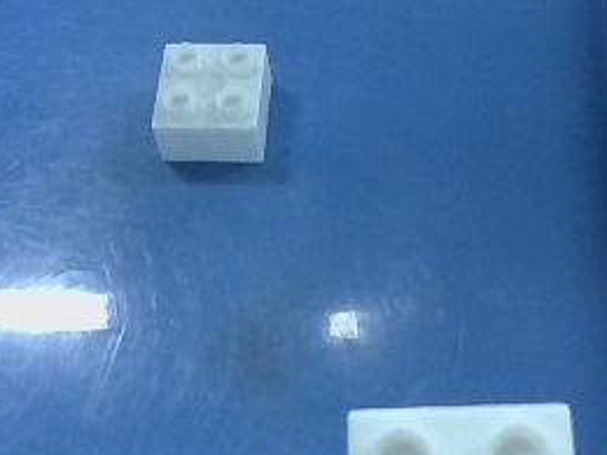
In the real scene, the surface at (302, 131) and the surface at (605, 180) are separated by 9.6 cm, point to point.
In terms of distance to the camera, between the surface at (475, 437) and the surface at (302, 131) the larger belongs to the surface at (302, 131).
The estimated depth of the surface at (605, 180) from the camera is 32.6 cm.
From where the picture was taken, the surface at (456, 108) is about 34.4 cm away.
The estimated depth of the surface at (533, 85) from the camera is 34.6 cm.
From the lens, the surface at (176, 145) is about 33.6 cm away.
